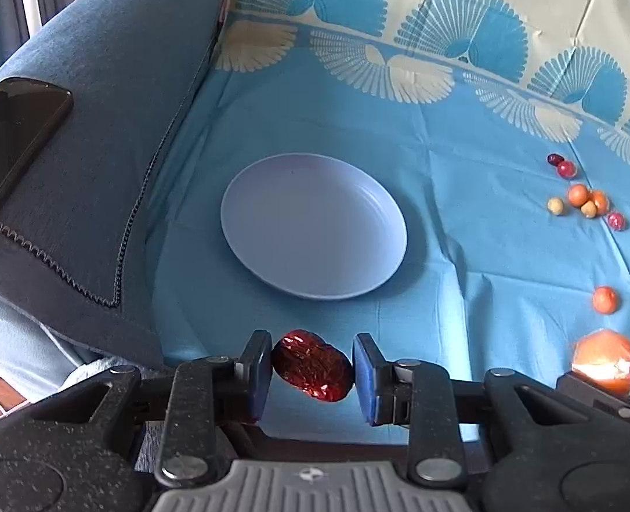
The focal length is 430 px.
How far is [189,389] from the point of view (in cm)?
8.7

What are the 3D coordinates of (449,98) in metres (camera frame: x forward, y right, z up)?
(0.684, 0.233, 0.270)

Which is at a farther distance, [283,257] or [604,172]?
[604,172]

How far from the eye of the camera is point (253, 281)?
40.2 centimetres

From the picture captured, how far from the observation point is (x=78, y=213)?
0.28 metres

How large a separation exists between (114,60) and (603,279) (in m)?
0.65

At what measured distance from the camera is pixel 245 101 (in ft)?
1.89

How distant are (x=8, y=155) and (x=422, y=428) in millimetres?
303

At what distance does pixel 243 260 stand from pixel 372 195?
0.18 metres

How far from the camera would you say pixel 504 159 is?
61.3 centimetres

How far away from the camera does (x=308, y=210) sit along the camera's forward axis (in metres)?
0.47

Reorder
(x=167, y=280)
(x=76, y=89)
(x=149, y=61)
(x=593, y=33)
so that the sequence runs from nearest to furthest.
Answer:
1. (x=76, y=89)
2. (x=167, y=280)
3. (x=149, y=61)
4. (x=593, y=33)

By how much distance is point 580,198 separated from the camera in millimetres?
571

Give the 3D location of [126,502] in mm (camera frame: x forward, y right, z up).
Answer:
(51, -27, -36)

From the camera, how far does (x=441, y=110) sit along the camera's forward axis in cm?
65.9

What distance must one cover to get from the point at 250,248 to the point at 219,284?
49mm
